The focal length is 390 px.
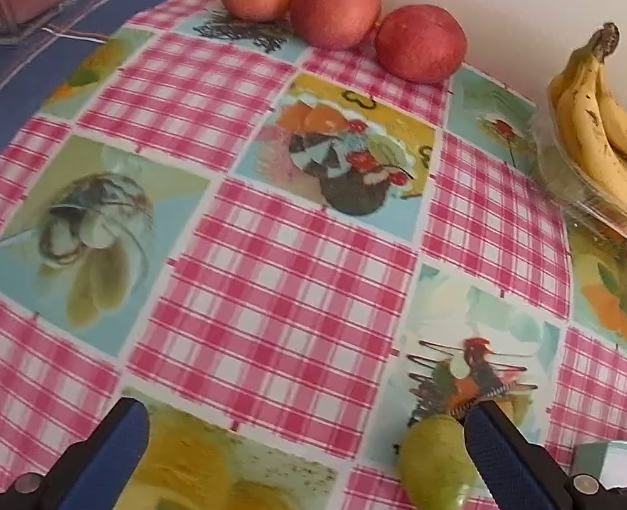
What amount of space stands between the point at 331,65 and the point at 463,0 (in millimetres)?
160

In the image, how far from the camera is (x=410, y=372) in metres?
0.196

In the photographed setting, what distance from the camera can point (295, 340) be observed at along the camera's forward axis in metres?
0.192

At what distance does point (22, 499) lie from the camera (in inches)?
1.93

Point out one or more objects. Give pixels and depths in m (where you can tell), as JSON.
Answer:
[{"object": "green pear-shaped fruit", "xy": [435, 465], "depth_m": 0.146}, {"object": "checked tablecloth", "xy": [272, 286], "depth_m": 0.201}, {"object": "clear plastic container", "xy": [604, 213]}]

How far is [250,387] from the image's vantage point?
17.7 centimetres

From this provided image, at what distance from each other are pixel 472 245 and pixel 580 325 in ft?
0.347

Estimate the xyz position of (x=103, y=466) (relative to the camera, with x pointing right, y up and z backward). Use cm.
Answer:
(-4.9, -4.8, -6.9)

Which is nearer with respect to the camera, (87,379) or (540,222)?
(87,379)

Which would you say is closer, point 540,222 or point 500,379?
point 500,379

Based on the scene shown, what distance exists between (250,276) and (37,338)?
12.3 cm

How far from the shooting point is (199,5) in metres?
0.313

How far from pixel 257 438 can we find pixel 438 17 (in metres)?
0.330

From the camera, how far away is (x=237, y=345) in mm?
185

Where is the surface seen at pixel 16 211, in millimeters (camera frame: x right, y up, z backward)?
(-186, 32, -190)

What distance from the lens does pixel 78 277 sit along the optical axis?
182mm

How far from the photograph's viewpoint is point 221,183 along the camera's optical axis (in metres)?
0.221

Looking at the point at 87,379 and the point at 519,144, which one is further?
the point at 519,144
